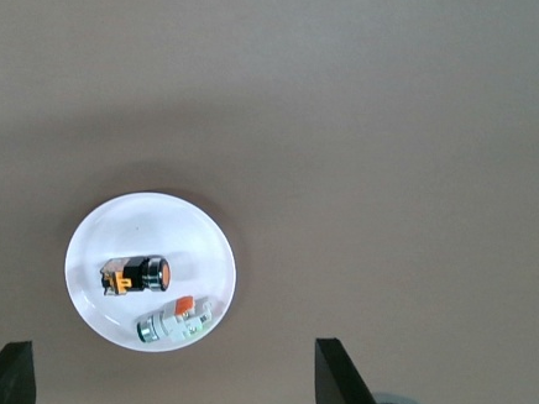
<question>If the fingers spread to 0.4m, is the plate at <94, 248> too wide for them? Yes or no?</question>
<answer>No.</answer>
<question>What is the camera-frame offset (left/right, up/down, forward/back) of the plate at <94, 248> relative to the orange switch at <139, 274>? (Unit: m)</question>
<answer>Left by 0.053m; up by 0.022m; forward by 0.029m.</answer>
